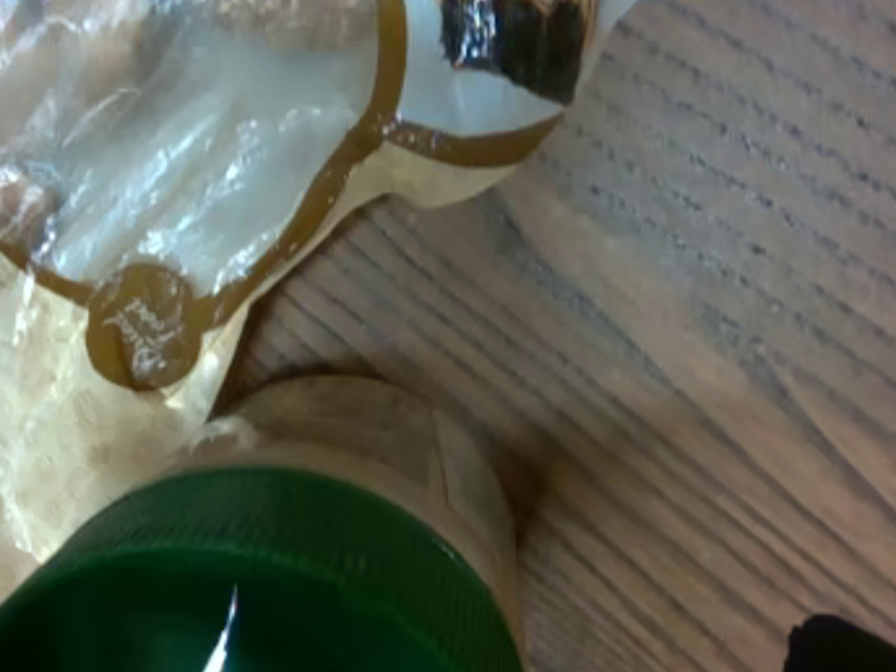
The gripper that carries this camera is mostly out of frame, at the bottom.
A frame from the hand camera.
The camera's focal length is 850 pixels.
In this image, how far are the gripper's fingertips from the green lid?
1.8 centimetres
